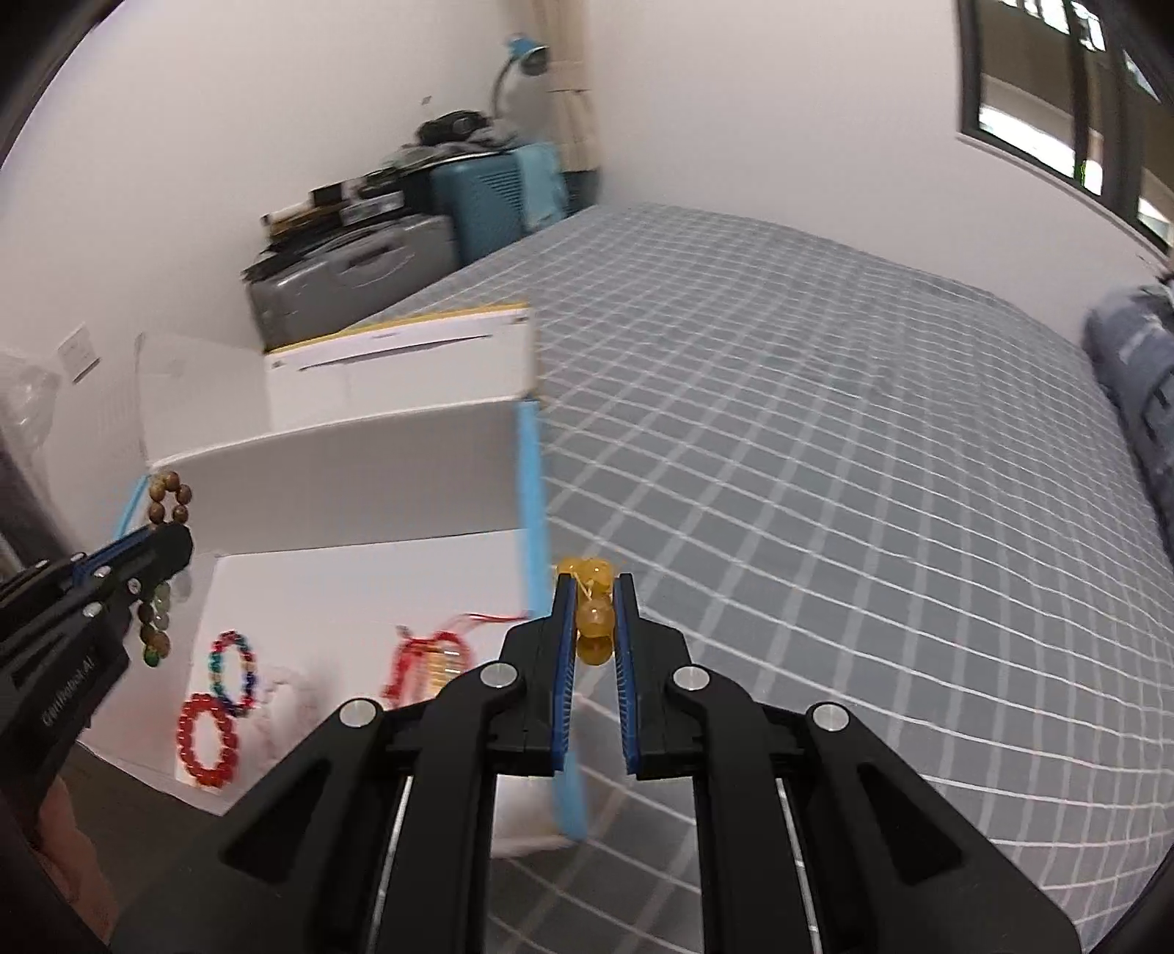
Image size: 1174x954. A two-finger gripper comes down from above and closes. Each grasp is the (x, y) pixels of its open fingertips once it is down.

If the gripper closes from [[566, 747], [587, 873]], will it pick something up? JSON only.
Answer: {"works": true}

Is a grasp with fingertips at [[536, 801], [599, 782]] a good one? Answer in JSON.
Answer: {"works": true}

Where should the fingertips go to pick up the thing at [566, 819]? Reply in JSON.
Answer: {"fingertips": [[533, 817], [616, 803]]}

